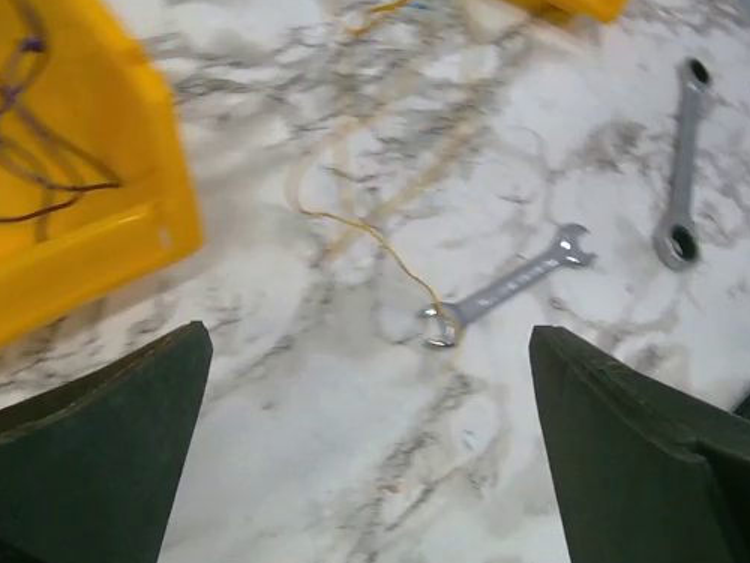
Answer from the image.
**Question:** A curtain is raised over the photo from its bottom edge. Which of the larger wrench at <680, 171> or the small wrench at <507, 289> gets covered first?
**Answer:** the small wrench

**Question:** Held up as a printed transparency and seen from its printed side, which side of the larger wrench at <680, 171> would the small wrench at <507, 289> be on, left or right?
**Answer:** left

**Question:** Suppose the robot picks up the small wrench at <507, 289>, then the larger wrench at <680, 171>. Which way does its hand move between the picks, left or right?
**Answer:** right

